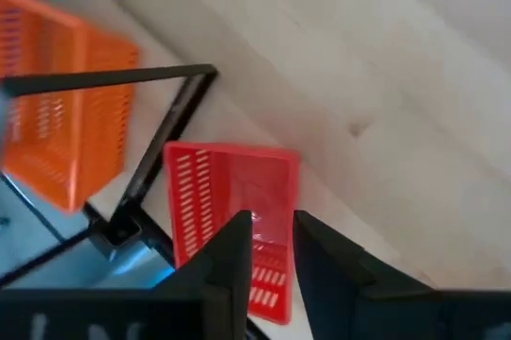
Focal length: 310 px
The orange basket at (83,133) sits 20.2 cm from the gripper's fingertips.
